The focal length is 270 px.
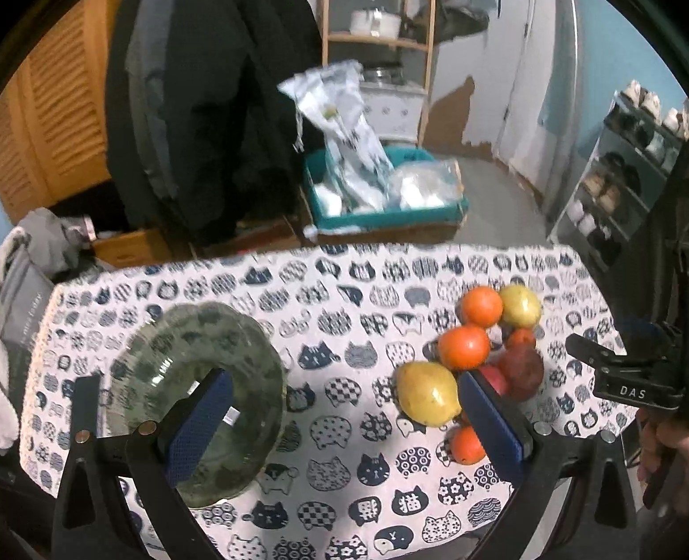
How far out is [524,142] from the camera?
1.34m

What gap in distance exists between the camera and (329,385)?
27.7cm

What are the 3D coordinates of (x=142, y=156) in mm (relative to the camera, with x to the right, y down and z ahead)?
(-429, -269, 417)

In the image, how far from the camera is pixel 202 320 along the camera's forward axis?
340 millimetres

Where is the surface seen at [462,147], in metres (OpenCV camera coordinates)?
(0.800, -0.911, 1.576)

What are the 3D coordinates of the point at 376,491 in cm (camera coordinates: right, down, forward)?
(3.2, 20.7, 20.7)

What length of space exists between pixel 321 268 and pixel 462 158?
166.8 cm

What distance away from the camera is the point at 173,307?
0.34 meters

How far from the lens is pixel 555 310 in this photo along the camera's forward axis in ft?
1.25

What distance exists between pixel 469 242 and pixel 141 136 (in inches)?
45.09

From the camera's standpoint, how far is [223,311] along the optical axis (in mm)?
341

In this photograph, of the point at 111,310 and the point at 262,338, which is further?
the point at 111,310

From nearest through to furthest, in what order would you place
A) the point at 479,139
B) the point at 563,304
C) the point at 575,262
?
the point at 563,304 < the point at 575,262 < the point at 479,139

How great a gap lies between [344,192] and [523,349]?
46.8 cm

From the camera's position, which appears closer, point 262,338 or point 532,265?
point 262,338

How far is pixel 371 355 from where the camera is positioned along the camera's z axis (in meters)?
0.31

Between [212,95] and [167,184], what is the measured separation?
22.0 cm

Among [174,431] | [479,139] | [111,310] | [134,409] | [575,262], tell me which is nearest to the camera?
[174,431]

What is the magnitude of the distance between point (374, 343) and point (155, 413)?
29.9 centimetres

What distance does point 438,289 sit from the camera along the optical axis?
0.39 metres

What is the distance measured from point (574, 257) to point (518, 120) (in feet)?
4.84

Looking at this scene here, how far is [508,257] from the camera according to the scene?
421 millimetres

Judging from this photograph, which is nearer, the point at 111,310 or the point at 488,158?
the point at 111,310
